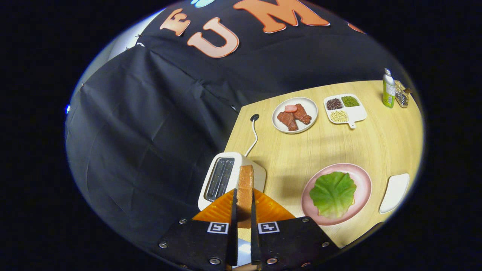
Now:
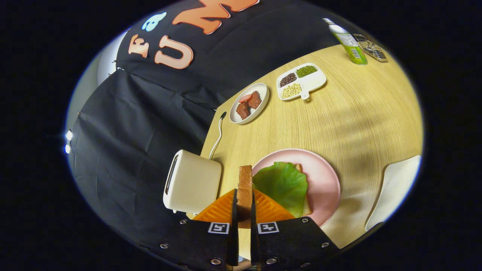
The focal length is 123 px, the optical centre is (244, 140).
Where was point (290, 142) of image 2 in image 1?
[340, 160]
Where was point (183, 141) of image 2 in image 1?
[194, 134]
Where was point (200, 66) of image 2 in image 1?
[236, 60]
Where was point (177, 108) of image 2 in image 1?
[194, 98]
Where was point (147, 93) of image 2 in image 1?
[164, 75]
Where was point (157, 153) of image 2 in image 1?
[164, 144]
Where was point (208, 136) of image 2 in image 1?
[234, 135]
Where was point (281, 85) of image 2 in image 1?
[328, 107]
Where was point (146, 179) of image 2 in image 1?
[148, 172]
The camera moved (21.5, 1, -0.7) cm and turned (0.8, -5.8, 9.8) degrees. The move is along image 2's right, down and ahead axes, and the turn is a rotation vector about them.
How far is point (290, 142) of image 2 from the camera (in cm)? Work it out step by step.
In image 1: (340, 160)
Lens distortion: too large to triangulate
Depth ≈ 26.3 cm
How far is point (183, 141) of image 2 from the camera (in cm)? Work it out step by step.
In image 1: (194, 134)
Lens distortion: too large to triangulate
Depth ≈ 93.1 cm
